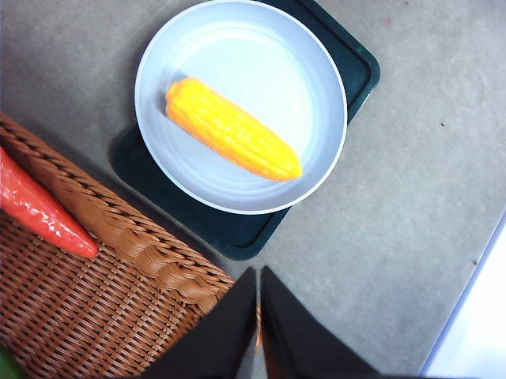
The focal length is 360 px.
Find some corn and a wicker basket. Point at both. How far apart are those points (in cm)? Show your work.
Corn: pixel (232, 129), depth ≈ 31.9 cm
Wicker basket: pixel (119, 308), depth ≈ 30.5 cm
Gap across the image ≈ 18.1 cm
Depth gap = 31.9 - 30.5 = 1.4 cm
Total distance = sqrt(gap across the image^2 + depth gap^2) = sqrt(18.1^2 + 1.4^2) = 18.2 cm
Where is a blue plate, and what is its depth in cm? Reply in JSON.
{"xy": [315, 75], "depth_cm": 37.0}
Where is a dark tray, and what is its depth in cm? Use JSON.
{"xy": [238, 234], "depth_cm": 34.7}
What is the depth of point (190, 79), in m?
0.325
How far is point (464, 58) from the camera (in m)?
0.441
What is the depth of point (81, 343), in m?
0.295
